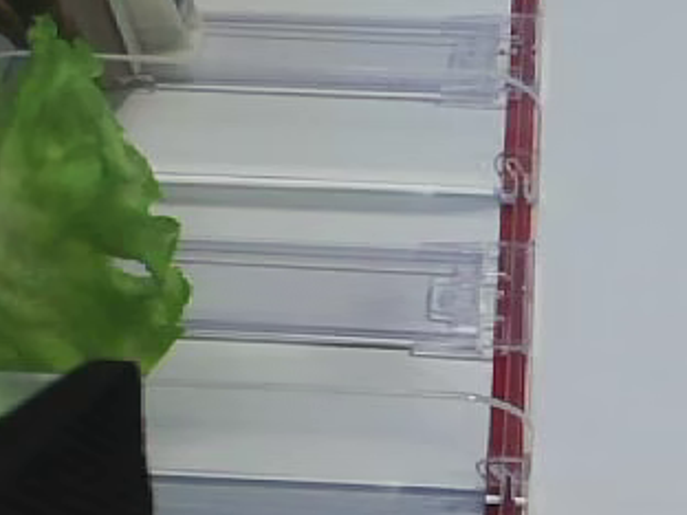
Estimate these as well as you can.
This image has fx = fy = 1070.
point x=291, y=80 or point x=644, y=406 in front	point x=644, y=406
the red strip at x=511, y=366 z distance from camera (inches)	12.3
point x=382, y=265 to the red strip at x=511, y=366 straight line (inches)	2.2
